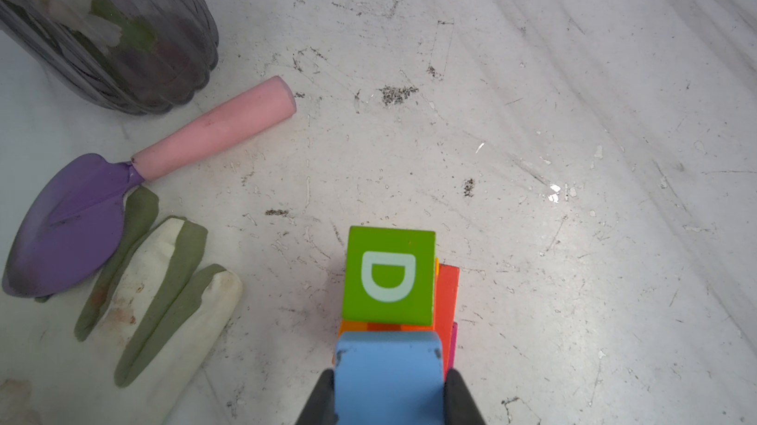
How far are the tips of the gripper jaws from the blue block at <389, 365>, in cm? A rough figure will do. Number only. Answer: 1
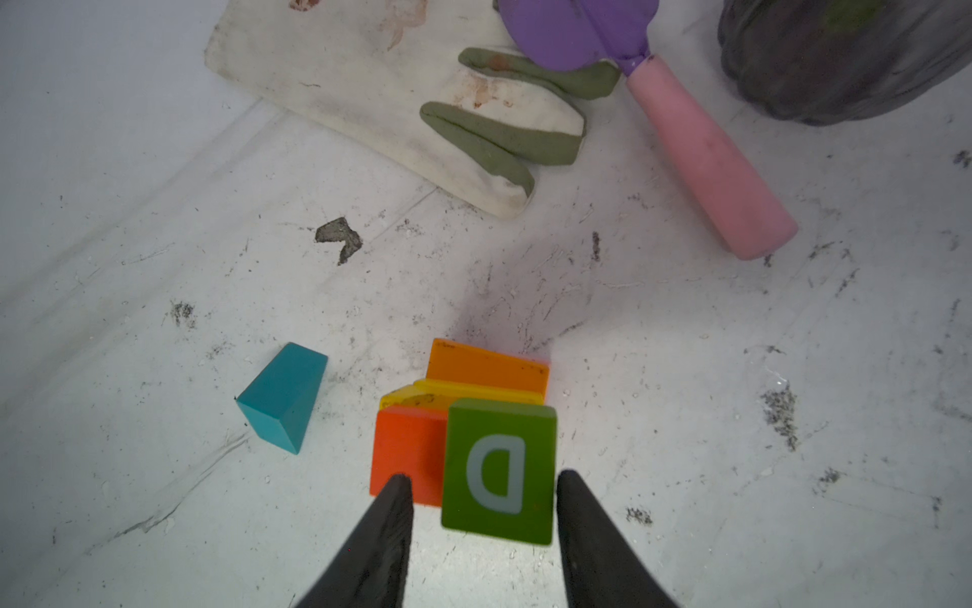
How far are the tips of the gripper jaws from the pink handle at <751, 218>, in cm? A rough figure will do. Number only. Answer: 16
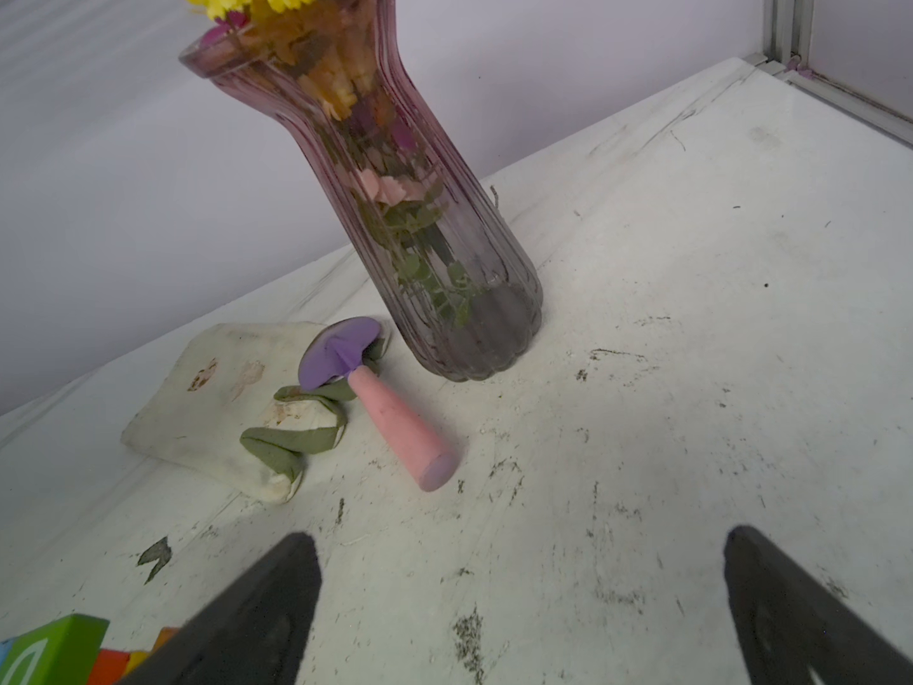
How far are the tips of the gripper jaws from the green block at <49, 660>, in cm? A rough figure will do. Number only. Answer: 19
